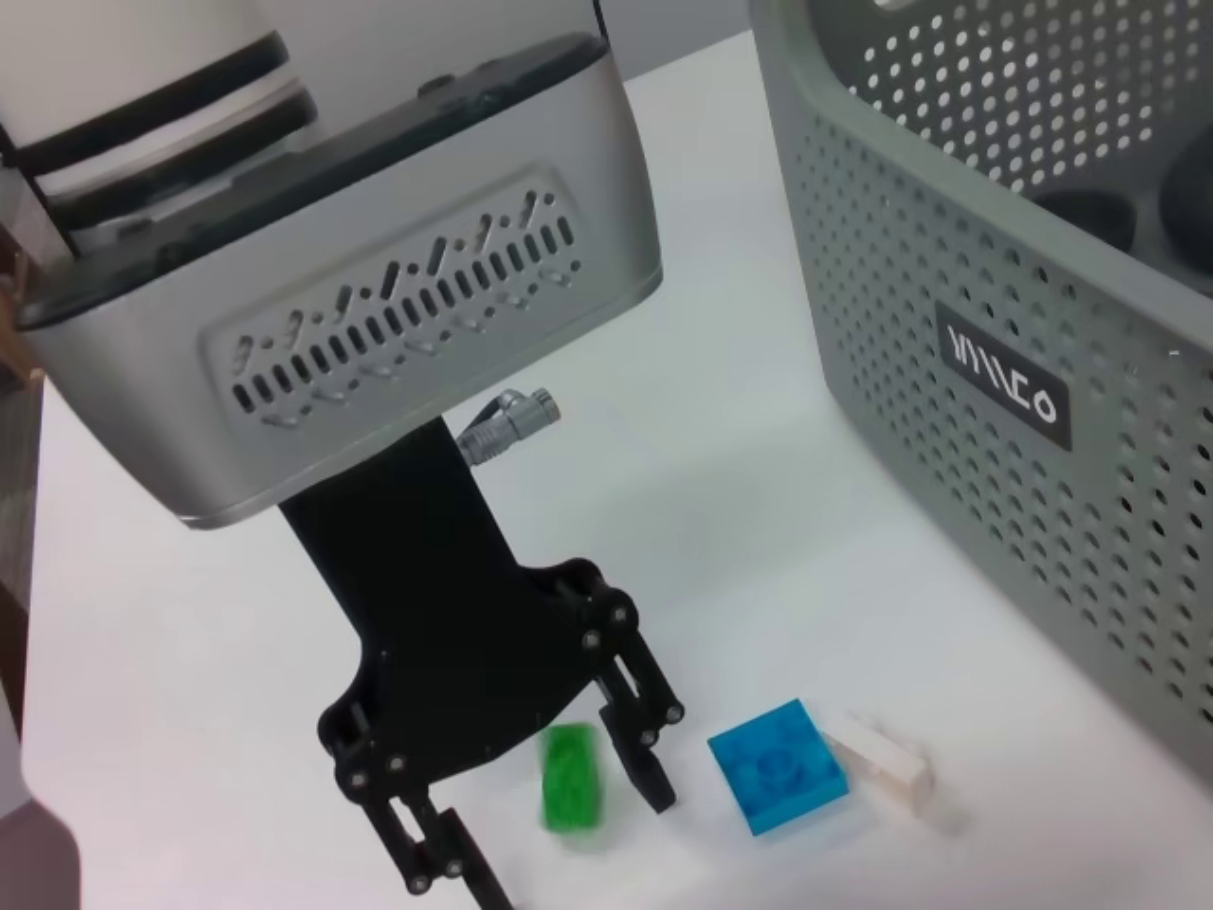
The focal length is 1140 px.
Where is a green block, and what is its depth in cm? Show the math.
Location: (571, 778)
Opposite edges: (570, 725), (574, 833)
Size in pixels = √((574 − 570)² + (833 − 725)²) = 108 px
Actual size ≈ 3.4 cm
Depth = focal length × actual size / size in pixels = 1140 × 3.4 / 108 = 35.9 cm
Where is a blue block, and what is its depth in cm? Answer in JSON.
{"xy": [776, 764], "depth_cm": 34.0}
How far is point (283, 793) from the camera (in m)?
0.40
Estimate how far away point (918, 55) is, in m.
0.44
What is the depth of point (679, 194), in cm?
63.9
